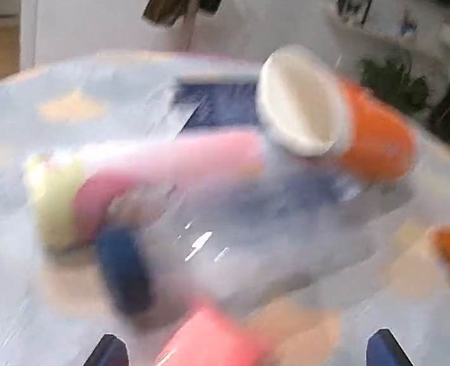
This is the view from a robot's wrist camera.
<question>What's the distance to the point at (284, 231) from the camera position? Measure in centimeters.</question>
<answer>18.0 centimeters</answer>
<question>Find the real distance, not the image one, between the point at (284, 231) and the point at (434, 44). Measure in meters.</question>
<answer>2.443 meters</answer>
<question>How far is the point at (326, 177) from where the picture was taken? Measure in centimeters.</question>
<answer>21.5 centimeters</answer>
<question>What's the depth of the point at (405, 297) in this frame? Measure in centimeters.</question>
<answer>22.0 centimeters</answer>
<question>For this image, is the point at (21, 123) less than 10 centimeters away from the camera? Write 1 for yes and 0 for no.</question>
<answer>0</answer>
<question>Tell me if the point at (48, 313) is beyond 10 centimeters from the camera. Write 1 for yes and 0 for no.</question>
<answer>1</answer>
